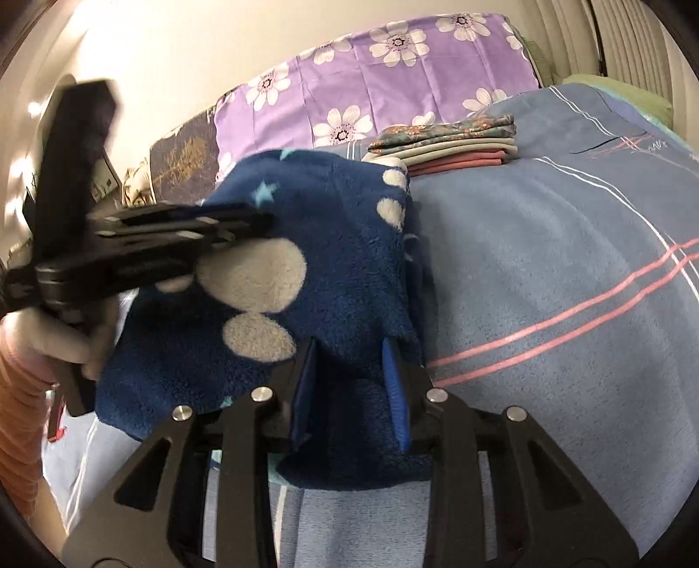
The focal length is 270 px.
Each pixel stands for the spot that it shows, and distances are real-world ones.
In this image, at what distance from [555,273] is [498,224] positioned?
71 millimetres

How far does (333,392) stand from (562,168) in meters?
0.33

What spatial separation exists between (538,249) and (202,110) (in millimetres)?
1488

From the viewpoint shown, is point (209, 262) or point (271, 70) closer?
point (209, 262)

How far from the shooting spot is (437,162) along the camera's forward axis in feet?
1.06

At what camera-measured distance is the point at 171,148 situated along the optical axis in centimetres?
106.4

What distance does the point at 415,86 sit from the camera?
80.7cm

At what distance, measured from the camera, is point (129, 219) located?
125mm

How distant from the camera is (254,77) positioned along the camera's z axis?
96.0 centimetres

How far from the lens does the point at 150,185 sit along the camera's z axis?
1113 mm

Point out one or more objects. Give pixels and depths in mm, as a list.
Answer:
- fleece (332, 245): 144 mm
- pillow (393, 74): 808 mm
- bed (546, 284): 142 mm

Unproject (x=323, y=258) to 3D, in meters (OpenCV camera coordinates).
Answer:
(-0.015, -0.010, 0.139)

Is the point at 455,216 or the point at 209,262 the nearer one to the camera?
the point at 209,262

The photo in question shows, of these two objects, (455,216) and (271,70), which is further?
(271,70)

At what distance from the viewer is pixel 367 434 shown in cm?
9.2

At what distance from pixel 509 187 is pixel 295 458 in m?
0.29

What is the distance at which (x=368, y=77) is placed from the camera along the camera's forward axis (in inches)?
32.69

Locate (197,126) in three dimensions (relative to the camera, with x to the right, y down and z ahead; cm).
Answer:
(-77.4, -76.1, 103.2)
